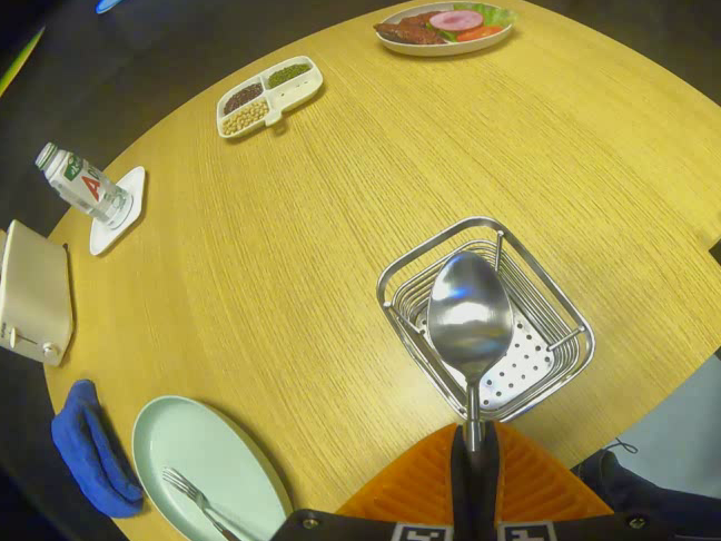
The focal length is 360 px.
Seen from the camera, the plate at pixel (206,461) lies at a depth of 10.7 inches.
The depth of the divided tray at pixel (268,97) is 18.4 inches.
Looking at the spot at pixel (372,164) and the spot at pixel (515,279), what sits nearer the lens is the spot at pixel (515,279).
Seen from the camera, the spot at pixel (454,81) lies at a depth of 15.0 inches.
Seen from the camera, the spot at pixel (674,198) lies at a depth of 8.9 inches.
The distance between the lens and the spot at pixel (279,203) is 14.7 inches.
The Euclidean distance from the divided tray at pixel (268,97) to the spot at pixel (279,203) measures 9.1 inches.
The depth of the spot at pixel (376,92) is 16.2 inches.
